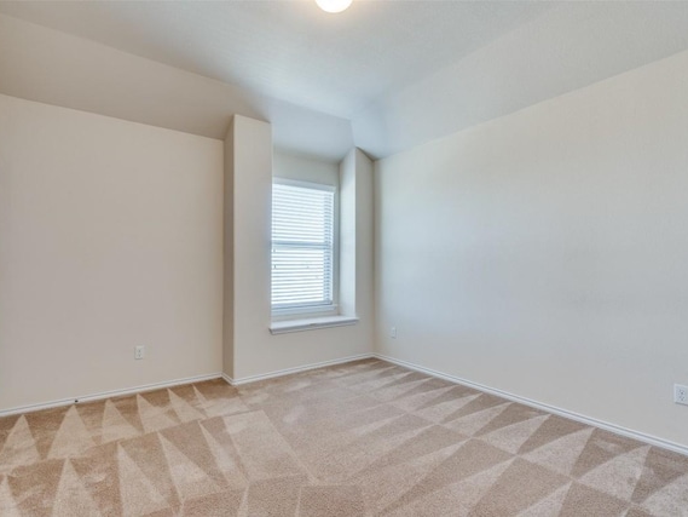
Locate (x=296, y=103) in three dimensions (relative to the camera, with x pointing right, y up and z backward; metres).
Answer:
(-0.48, 1.56, -3.74)

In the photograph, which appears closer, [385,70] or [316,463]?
[316,463]

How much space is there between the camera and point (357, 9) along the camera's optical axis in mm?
2426

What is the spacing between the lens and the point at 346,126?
14.0 ft

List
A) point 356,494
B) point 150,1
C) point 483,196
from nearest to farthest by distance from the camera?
1. point 356,494
2. point 150,1
3. point 483,196

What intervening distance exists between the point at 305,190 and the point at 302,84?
143 cm

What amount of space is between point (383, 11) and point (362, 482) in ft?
9.40

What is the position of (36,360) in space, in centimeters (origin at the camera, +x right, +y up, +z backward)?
(-245, -81, -291)

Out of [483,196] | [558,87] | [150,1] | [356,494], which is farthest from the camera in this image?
[483,196]

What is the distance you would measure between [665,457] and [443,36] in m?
3.09

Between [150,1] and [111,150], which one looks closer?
[150,1]

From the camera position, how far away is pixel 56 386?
2981 millimetres

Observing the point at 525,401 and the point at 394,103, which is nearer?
the point at 525,401

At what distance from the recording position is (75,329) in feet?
10.1

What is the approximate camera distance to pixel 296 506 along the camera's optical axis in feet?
5.89

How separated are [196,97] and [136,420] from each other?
8.98 feet

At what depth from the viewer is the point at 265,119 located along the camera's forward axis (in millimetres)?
3795

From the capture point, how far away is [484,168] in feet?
11.5

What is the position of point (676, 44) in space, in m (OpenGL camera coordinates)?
(2.04, 1.32, -2.33)

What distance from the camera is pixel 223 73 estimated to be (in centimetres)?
313

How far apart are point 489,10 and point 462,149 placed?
138cm

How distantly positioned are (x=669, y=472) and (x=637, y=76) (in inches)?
97.0

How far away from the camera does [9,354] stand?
281cm
